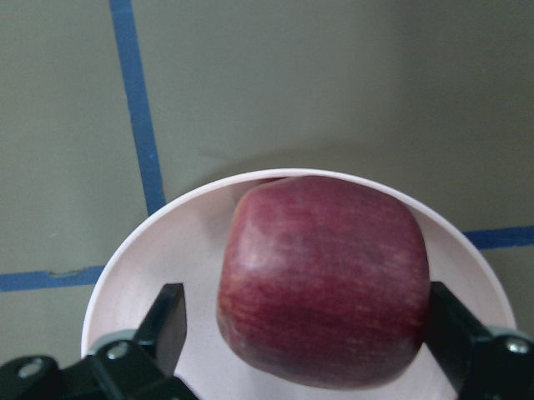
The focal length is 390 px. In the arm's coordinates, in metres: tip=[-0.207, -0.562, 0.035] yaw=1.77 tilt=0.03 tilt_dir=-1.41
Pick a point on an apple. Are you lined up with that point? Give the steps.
Apple: pixel (323, 295)
Spot straight below the gripper: (301, 293)
Error right in the image ≈ 0.006 m
Error up in the image ≈ 0.015 m
Image right, in the arm's axes = (cos(yaw), sin(yaw)) = (cos(1.77), sin(1.77)) = (-0.198, 0.980)
Image up, in the arm's axes = (-sin(yaw), cos(yaw)) = (-0.980, -0.198)
Move = error right × image right + error up × image up = 0.006 × (-0.198, 0.980) + 0.015 × (-0.980, -0.198) = (-0.016, 0.003) m
Goal = tip + move = (-0.207, -0.562) + (-0.016, 0.003) = (-0.223, -0.559) m
Distance to move = √((-0.016)² + 0.003²) = 0.016 m
Lined up (within 0.02 m)? 0.016 < 0.02, so yes
